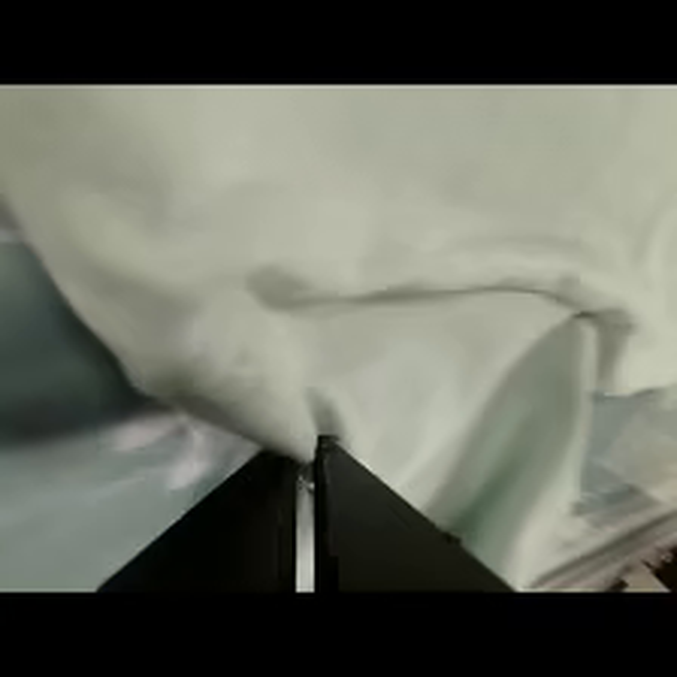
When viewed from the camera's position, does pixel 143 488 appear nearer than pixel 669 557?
Yes

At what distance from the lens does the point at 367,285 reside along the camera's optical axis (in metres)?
0.174

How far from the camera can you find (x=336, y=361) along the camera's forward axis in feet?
0.608

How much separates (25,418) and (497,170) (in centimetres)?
12.8

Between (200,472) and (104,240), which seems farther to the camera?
(200,472)

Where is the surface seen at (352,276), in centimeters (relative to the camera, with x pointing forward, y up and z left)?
(16.9, 1.7, -0.8)

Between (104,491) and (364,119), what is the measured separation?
9.6 cm

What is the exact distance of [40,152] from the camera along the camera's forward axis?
11.1cm

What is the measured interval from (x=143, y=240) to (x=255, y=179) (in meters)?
0.025

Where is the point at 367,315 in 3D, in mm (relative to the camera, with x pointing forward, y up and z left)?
(184, 9, -13)

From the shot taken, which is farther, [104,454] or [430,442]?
[430,442]

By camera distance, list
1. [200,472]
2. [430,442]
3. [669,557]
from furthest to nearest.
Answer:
[669,557] → [430,442] → [200,472]

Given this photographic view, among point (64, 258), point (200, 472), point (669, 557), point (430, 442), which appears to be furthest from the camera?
point (669, 557)

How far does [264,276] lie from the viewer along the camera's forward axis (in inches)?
5.99

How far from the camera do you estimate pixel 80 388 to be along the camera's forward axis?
0.454 feet

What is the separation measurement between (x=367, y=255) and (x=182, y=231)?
2.03 inches

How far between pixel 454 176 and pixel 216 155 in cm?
7.1

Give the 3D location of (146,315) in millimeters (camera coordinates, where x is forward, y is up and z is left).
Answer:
(136, 6, 32)

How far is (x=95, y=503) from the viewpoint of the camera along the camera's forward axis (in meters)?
0.157

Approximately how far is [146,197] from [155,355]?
0.032m

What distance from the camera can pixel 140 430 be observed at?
0.154 m

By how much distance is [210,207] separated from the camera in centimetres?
13.5

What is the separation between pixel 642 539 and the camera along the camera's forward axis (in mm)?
524
